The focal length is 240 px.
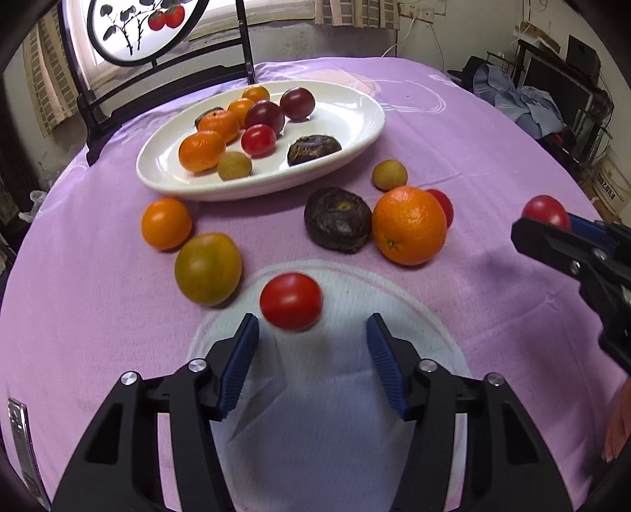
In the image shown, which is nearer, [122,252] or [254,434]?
[254,434]

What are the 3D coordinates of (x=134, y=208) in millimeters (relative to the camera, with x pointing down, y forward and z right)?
(-50, 187, -174)

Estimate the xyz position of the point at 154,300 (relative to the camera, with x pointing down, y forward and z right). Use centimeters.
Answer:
(2.8, 13.6, -10.5)

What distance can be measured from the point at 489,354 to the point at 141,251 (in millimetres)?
251

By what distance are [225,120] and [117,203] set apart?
147 mm

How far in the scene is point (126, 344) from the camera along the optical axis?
118 mm

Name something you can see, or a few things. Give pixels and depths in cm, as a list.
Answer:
- small yellow fruit (389, 175): 16.7 cm
- smaller red tomato (291, 301): 11.0 cm
- yellow-green fruit (208, 269): 11.4 cm
- dark wrinkled fruit (338, 225): 13.6 cm
- white oval plate (347, 114): 23.7 cm

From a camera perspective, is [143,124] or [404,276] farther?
[143,124]

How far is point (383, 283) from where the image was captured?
136mm

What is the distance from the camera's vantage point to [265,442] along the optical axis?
3.58 inches

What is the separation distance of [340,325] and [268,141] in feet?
0.516

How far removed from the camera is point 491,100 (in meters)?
0.625

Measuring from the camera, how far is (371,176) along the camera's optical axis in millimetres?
190

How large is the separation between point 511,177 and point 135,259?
36.7cm

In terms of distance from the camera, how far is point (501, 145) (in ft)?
0.718

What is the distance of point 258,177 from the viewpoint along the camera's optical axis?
0.135 m

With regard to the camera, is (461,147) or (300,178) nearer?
(300,178)

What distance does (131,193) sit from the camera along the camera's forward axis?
200 mm
